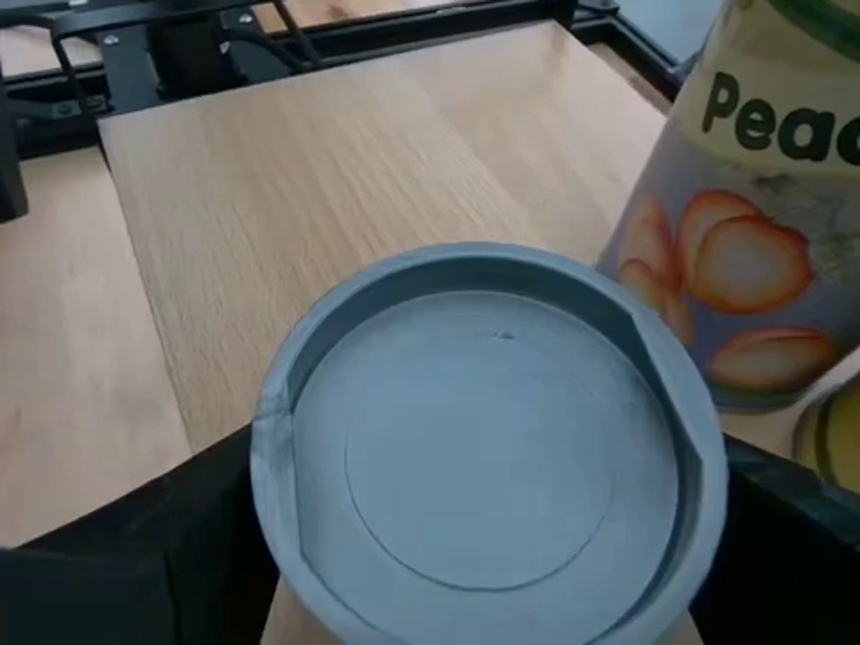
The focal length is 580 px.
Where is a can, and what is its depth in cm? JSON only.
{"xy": [488, 450], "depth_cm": 8.3}
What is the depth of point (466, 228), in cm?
17.3
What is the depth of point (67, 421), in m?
0.282
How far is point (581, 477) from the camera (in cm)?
8.1
